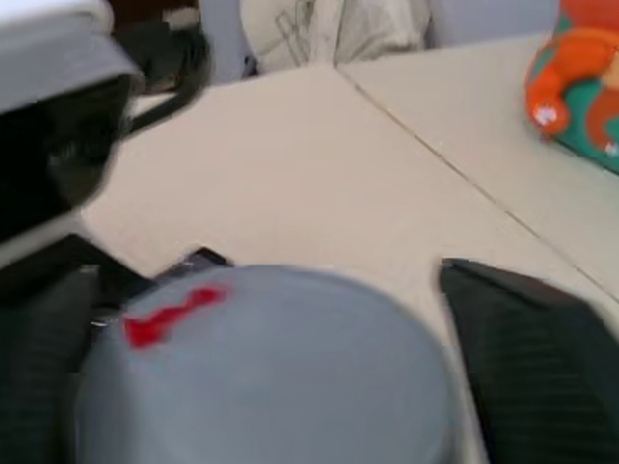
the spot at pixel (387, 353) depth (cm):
8.2
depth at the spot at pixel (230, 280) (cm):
9.2
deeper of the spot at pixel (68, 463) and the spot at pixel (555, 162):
spot at pixel (555, 162)
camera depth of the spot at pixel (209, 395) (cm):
7.7
